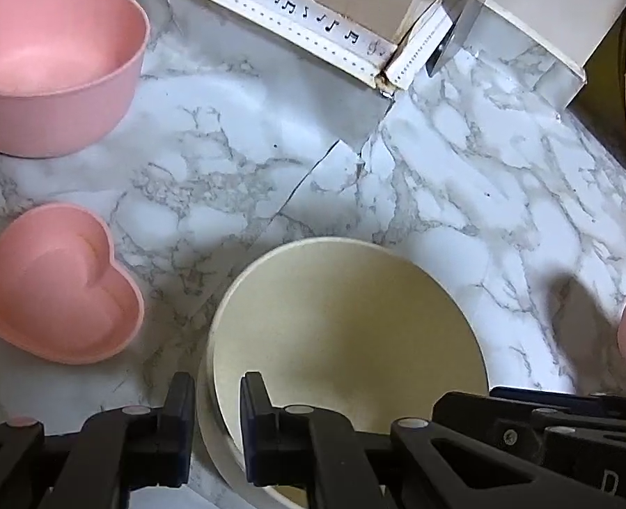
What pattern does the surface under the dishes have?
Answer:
It has a white marble pattern with grey veins.
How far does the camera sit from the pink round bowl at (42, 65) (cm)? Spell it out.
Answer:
Twenty-seven centimetres
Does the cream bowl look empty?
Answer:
Yes, the cream bowl looks empty.
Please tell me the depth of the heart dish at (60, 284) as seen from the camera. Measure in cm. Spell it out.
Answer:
Twenty-one centimetres
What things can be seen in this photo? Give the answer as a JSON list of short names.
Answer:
["round pink bowl", "heart-shaped pink dish", "cream bowl", "marbled surface", "white object with music notes", "black gripper parts"]
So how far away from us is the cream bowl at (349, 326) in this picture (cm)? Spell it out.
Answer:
Twenty-one centimetres
